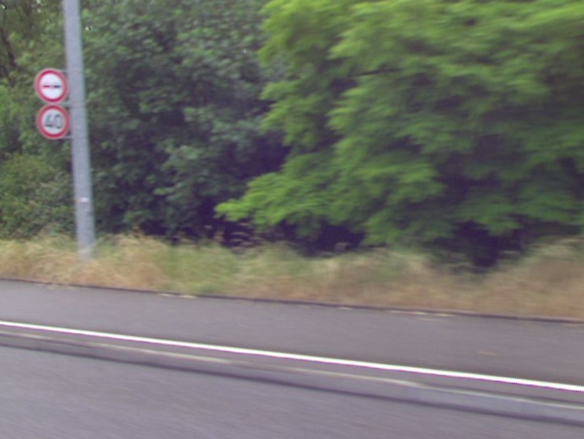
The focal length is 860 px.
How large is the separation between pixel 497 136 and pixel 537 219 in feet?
4.22

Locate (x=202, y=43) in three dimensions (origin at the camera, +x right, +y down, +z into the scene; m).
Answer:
(-1.73, -3.30, 16.62)

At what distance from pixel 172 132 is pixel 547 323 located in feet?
33.2

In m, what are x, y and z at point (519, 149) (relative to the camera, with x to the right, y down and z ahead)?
(2.94, -0.87, 11.12)

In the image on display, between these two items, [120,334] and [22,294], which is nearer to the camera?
[120,334]

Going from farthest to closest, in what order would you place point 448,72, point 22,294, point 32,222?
1. point 32,222
2. point 22,294
3. point 448,72

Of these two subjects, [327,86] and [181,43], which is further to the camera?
[181,43]

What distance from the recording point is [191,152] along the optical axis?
15977 millimetres

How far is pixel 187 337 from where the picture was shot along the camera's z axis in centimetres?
941

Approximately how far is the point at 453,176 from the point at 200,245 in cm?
558

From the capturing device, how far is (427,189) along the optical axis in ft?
35.7

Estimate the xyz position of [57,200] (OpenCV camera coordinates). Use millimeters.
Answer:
(-5501, -420, 20153)

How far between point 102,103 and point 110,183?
1.59 m

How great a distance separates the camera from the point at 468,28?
10.4 metres

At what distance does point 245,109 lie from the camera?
17086 millimetres

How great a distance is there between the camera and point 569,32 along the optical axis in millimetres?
9628

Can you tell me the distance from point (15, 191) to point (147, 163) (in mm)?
6483

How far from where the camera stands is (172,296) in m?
12.8

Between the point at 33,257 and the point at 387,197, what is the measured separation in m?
7.34

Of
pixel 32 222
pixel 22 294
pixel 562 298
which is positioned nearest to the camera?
pixel 562 298

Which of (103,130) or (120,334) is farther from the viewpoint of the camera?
(103,130)

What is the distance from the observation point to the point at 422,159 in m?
10.9

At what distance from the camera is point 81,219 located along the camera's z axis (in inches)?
701
